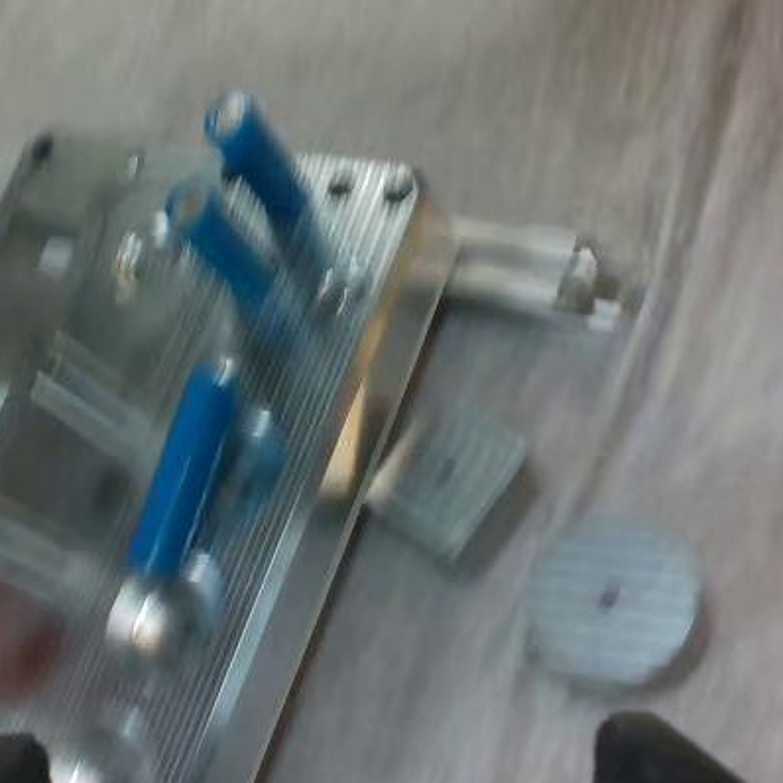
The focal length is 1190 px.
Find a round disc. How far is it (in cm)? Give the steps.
Position in the image: (616, 591)
Opposite edges: (527, 586), (695, 620)
Span in the image = √((695 - 527)² + (620 - 586)²) = 171 px
Actual span ≈ 4.8 cm
Depth = focal length × actual span / span in the image = 1190 × 4.8 / 171 = 33.4 cm
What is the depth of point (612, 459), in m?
0.396
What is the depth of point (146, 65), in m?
0.562
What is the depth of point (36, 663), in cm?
39.5
